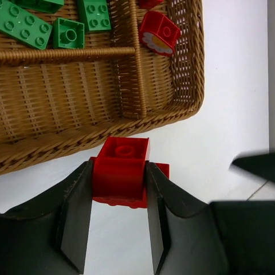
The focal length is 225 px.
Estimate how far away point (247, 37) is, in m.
0.522
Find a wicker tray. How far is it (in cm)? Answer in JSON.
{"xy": [59, 146], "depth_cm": 23.8}
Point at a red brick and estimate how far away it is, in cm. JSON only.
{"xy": [126, 150], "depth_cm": 16.0}
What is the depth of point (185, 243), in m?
0.054
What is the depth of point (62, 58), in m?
0.238
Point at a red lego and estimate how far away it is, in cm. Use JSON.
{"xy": [122, 166], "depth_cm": 13.9}
